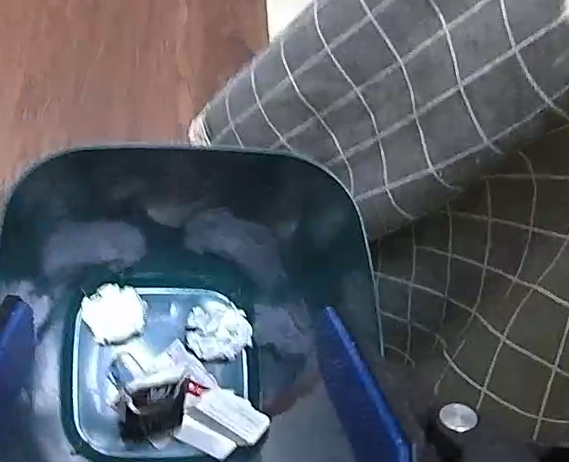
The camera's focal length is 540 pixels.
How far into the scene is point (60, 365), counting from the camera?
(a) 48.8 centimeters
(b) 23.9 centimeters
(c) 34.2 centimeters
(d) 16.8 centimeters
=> (a)
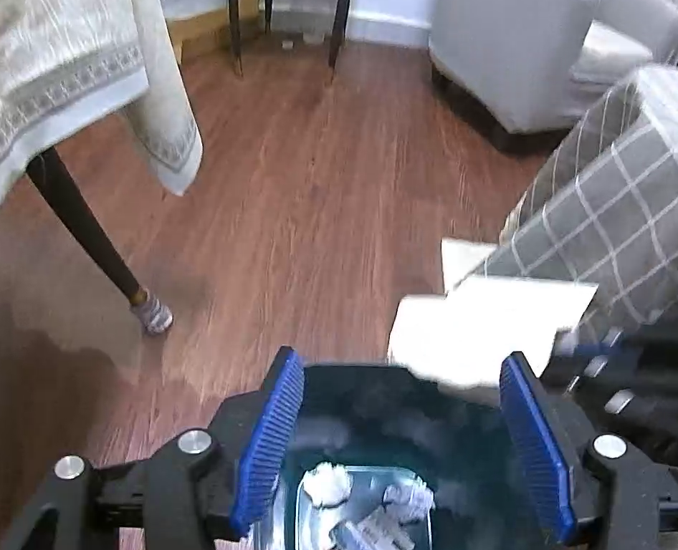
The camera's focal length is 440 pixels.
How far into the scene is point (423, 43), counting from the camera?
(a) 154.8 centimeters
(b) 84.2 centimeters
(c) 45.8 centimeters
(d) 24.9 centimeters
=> (a)
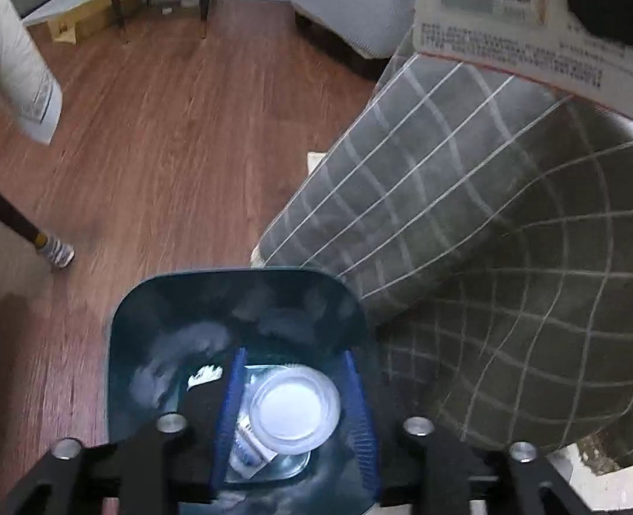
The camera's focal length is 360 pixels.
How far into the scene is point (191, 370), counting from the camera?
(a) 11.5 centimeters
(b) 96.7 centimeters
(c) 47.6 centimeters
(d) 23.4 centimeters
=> (c)
